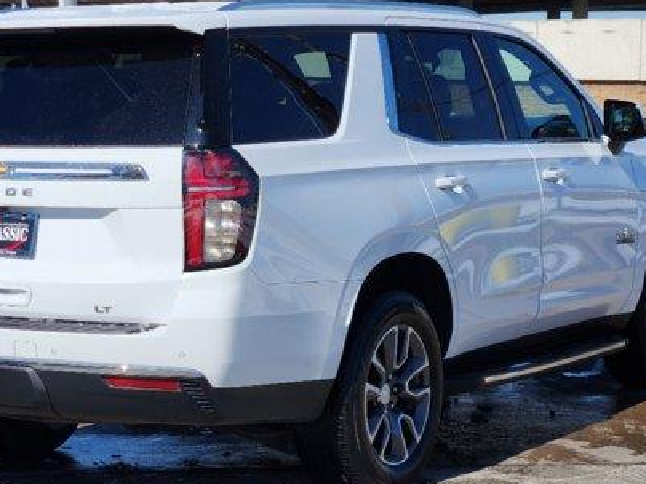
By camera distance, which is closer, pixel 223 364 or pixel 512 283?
pixel 223 364

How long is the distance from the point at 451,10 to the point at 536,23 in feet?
172

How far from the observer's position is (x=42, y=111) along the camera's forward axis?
6.08 metres

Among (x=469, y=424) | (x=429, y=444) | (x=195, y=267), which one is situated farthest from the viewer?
(x=469, y=424)

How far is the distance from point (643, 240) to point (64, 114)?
359 cm

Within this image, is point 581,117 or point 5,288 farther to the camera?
point 581,117

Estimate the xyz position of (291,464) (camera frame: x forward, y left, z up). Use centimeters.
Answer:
(721, 13, -96)

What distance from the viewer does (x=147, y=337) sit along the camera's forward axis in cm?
575

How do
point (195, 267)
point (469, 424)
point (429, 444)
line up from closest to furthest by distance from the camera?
point (195, 267)
point (429, 444)
point (469, 424)

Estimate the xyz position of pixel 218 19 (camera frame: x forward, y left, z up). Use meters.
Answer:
(6.01, 0.38, 0.80)

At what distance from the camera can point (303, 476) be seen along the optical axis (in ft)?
22.9

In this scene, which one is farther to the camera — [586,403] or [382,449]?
[586,403]

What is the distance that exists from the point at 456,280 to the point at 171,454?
60.0 inches

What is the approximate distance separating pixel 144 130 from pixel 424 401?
175 cm

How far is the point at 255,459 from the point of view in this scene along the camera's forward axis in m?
7.29

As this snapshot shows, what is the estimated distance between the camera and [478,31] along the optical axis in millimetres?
7575

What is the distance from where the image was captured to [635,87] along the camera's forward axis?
57.4 meters

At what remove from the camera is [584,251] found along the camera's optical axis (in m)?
7.88

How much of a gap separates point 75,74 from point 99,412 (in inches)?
49.0

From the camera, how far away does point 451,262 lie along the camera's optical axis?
270 inches

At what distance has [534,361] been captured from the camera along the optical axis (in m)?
7.56

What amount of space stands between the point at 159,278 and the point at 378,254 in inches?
38.5

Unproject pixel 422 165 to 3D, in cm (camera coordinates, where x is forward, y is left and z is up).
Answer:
(674, -40, 31)
